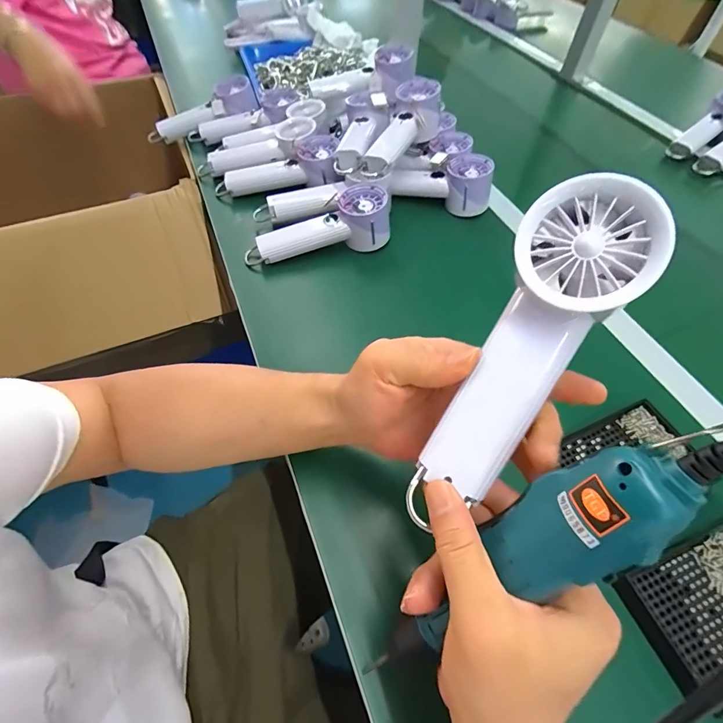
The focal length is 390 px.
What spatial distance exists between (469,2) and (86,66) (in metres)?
1.059

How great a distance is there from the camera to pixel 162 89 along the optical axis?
2.766 ft

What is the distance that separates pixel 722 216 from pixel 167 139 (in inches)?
38.31

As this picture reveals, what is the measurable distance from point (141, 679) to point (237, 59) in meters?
1.178

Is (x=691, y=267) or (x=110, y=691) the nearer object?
(x=110, y=691)

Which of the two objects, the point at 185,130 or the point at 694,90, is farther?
the point at 694,90

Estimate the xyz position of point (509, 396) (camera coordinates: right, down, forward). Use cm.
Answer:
(7.7, 1.8, 20.3)

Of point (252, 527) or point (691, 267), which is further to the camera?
point (691, 267)

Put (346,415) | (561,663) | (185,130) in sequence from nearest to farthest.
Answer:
1. (561,663)
2. (346,415)
3. (185,130)

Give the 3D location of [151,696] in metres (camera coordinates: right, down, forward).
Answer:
(-0.170, 0.271, 0.316)

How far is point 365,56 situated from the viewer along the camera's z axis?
0.814 m

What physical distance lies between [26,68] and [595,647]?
1107 mm

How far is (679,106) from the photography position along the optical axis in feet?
4.046

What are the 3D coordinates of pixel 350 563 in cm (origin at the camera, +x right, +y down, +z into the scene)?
(-1.0, 18.4, 35.6)

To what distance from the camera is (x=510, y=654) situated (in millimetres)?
166

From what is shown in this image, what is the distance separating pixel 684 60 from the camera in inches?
45.46

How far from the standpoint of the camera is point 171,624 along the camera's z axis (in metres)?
0.393

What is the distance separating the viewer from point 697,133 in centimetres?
70.2

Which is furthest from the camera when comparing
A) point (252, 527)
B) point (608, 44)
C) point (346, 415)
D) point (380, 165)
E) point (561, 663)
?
point (608, 44)

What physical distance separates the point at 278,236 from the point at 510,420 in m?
0.407

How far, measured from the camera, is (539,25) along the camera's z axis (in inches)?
43.88

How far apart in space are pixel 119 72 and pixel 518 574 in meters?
1.388

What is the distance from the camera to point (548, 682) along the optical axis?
16.5cm
